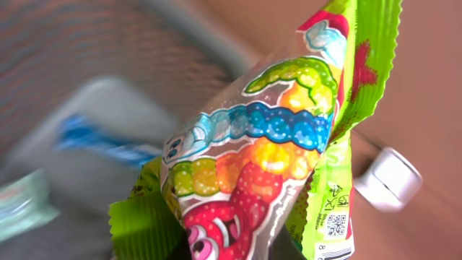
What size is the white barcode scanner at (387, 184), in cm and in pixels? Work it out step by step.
Physical size ≈ 14.4 cm
Opposite edges: (370, 203), (408, 161)
Size in pixels = √((408 - 370)² + (203 - 161)²) = 57 px
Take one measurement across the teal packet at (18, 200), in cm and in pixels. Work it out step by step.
Physical size ≈ 7.5 cm
Opposite edges: (12, 183), (30, 229)
Size in pixels = √((30 - 12)² + (229 - 183)²) = 49 px
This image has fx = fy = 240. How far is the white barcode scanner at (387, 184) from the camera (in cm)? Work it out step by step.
Distance from the camera = focal length × physical size / size in pixels = 240 × 14.4 / 57 = 60.6 cm
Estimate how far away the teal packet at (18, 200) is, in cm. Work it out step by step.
Distance from the camera = focal length × physical size / size in pixels = 240 × 7.5 / 49 = 36.7 cm
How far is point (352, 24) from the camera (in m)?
0.083
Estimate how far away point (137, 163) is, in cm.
43.8
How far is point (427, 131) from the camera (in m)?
0.572
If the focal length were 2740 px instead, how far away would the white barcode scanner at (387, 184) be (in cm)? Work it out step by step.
Distance from the camera = focal length × physical size / size in pixels = 2740 × 14.4 / 57 = 692.2 cm
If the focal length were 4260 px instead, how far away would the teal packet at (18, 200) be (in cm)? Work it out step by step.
Distance from the camera = focal length × physical size / size in pixels = 4260 × 7.5 / 49 = 652.0 cm
